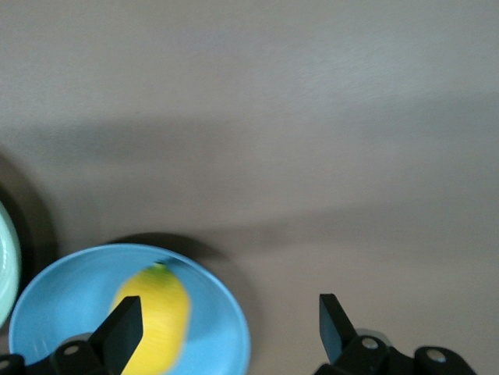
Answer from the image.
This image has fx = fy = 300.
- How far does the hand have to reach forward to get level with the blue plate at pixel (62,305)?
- 8.8 centimeters
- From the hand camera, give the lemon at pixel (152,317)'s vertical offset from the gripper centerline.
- down 4.2 centimeters
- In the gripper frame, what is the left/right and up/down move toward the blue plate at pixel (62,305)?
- left 15.0 centimeters and down 5.0 centimeters
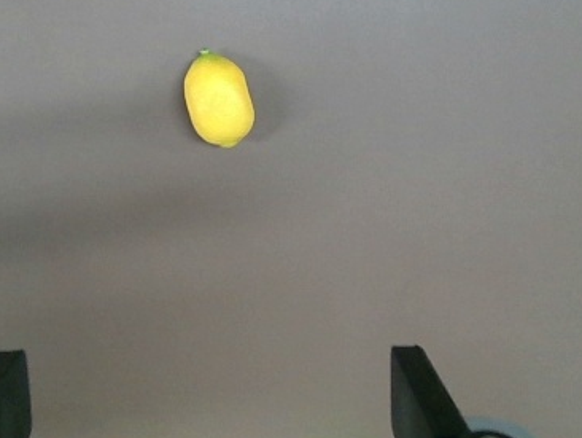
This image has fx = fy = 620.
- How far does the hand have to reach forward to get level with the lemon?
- 39.5 centimeters
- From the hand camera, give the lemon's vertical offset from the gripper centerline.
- up 4.3 centimeters
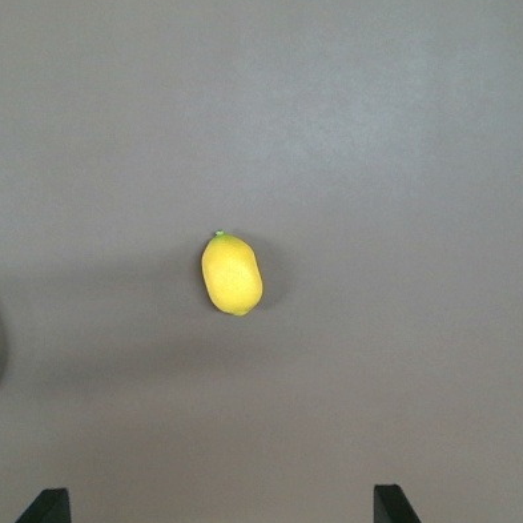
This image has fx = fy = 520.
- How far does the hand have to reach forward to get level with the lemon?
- 37.5 centimeters
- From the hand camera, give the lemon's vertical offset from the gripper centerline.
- up 4.8 centimeters
